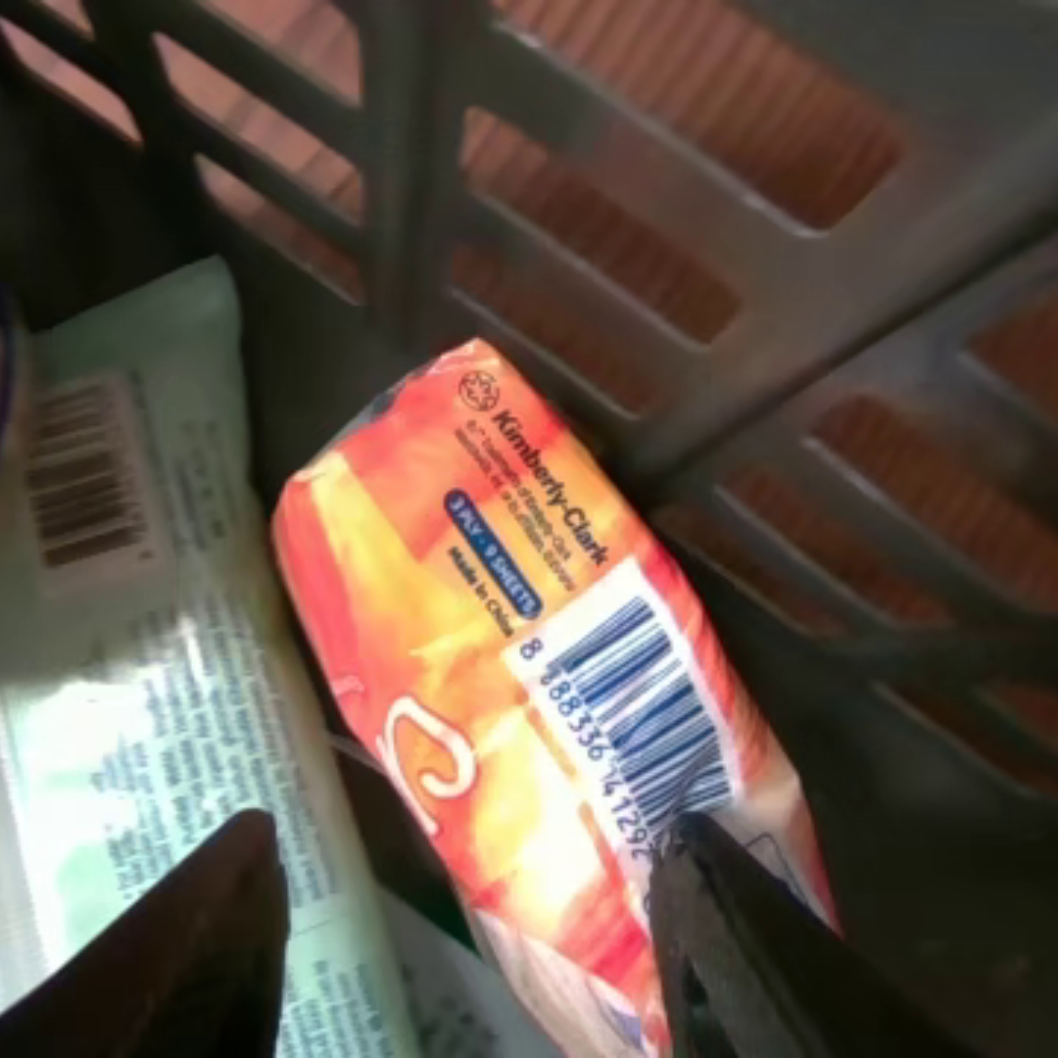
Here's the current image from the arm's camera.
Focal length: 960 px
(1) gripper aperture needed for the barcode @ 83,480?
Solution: About 0.5 inches.
